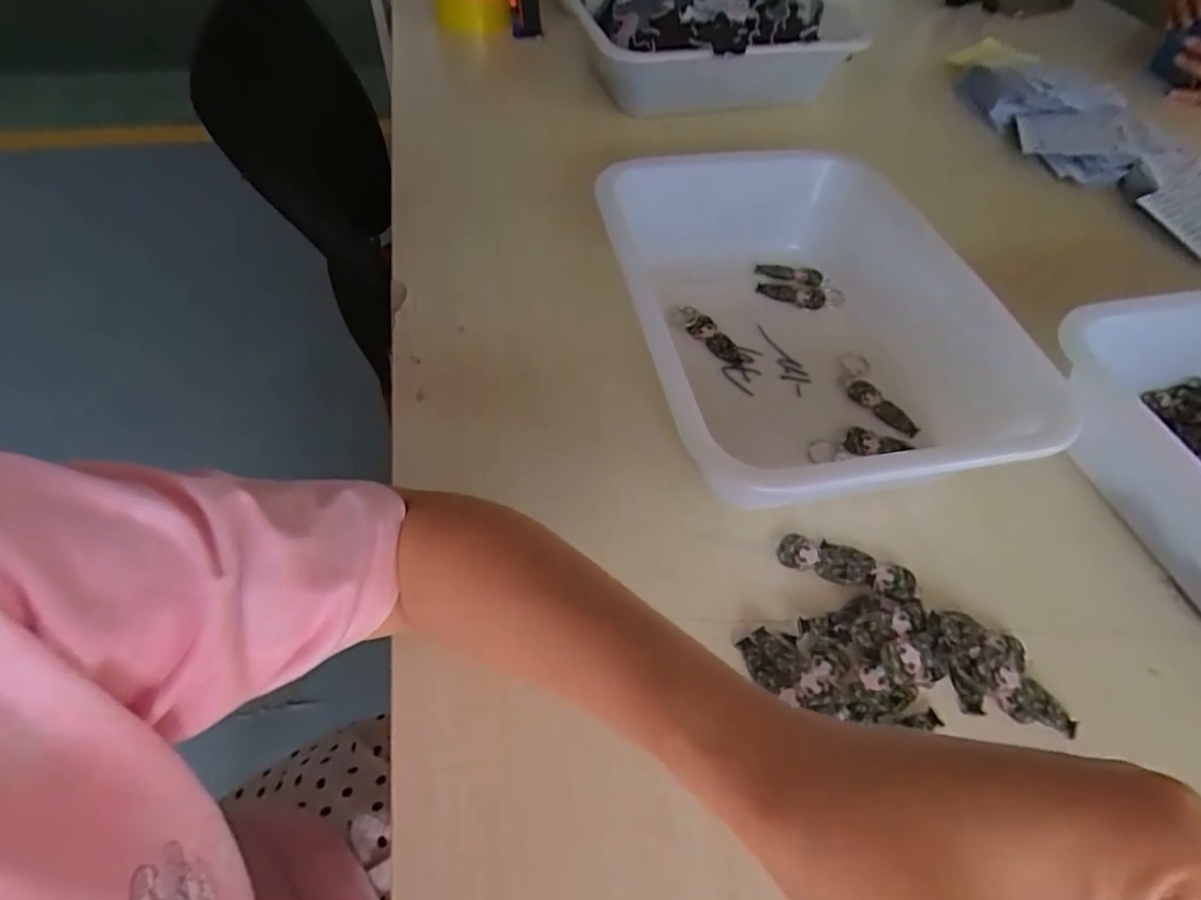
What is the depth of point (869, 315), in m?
0.42
